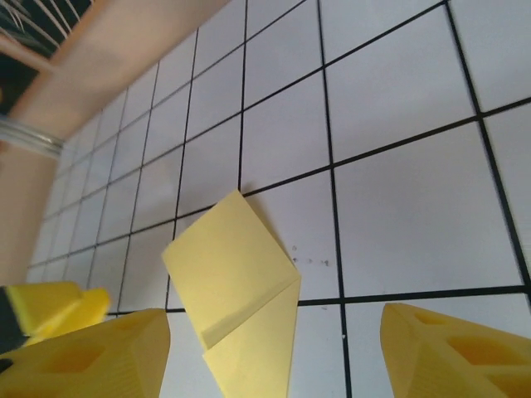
the paper @ <236, 282> horizontal offset from tool tip: 1.0 in to the left.
depth reading for the paper @ <236, 282>: 10.9 in.
